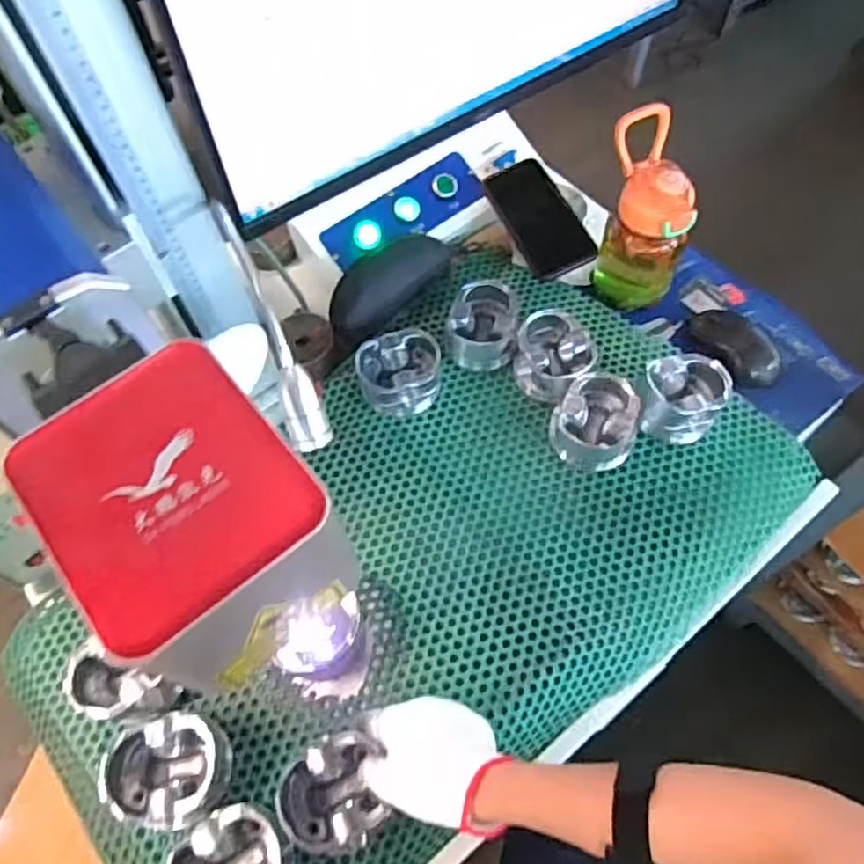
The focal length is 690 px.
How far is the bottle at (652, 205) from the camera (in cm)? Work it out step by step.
Edges: (667, 104), (635, 310)
Actual size ≈ 22.4 cm
Size in pixels = √((667 - 635)² + (310 - 104)²) = 208 px
Depth = focal length · actual size / size in pixels = 690 · 22.4 / 208 = 74.3 cm
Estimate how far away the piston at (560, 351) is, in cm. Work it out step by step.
Edges: (551, 308), (551, 404)
Actual size ≈ 10.1 cm
Size in pixels = 404 - 308 = 96 px
Depth = focal length · actual size / size in pixels = 690 · 10.1 / 96 = 72.6 cm
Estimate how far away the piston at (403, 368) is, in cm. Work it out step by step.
Edges: (398, 330), (398, 418)
Actual size ≈ 9.4 cm
Size in pixels = 418 - 330 = 88 px
Depth = focal length · actual size / size in pixels = 690 · 9.4 / 88 = 73.7 cm
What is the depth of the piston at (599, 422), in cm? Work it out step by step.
Edges: (593, 371), (592, 473)
Actual size ≈ 10.1 cm
Size in pixels = √((593 - 592)² + (473 - 371)²) = 102 px
Depth = focal length · actual size / size in pixels = 690 · 10.1 / 102 = 68.3 cm
